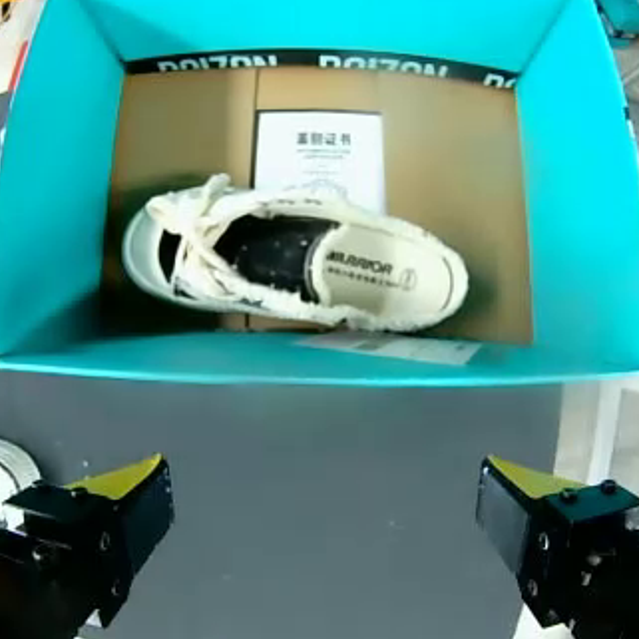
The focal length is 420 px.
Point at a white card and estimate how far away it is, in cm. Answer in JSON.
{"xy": [319, 150], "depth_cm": 34.5}
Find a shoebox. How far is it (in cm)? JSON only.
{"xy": [478, 56], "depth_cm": 30.2}
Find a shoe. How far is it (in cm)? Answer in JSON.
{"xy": [293, 253], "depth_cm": 26.6}
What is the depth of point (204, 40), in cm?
29.7
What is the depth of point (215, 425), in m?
0.349
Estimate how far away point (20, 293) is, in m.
0.224
